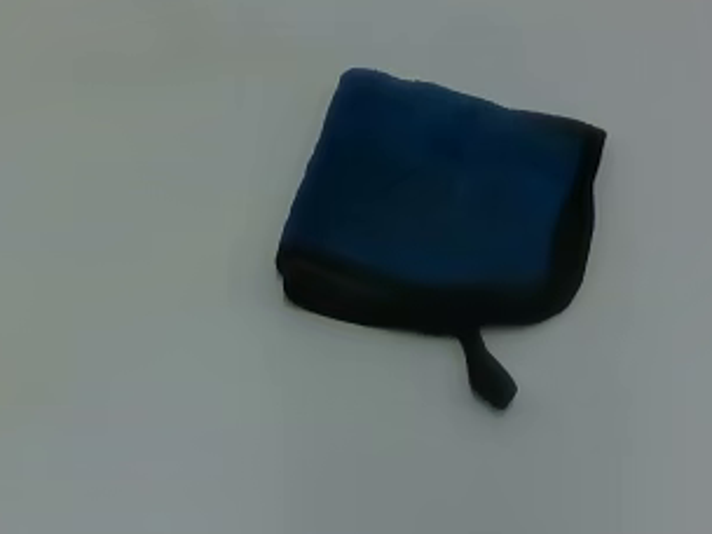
### dist the surface at <347, 404> to the surface at <574, 368>? Answer in a sentence.
Between the surface at <347, 404> and the surface at <574, 368>, the distance is 3.5 inches.

### how far apart the surface at <593, 139> and the rag near <446, 228>
Answer in a sentence.
Between the surface at <593, 139> and the rag near <446, 228>, the distance is 3.2 inches.

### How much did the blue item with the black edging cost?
I can't tell its price from a photo.

### what depth is the rag near <446, 228> at
Answer in a sentence.
The distance between the lens and the rag near <446, 228> is 22.5 inches.

### closer one? the surface at <322, 113> / the surface at <347, 404>
Answer in a sentence.
For the surface at <322, 113> versus the surface at <347, 404>, closer to the camera is the surface at <347, 404>.

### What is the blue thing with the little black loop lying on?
A plain grey surface

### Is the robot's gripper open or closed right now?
I can't tell, because no part of the gripper is visible in the photo.

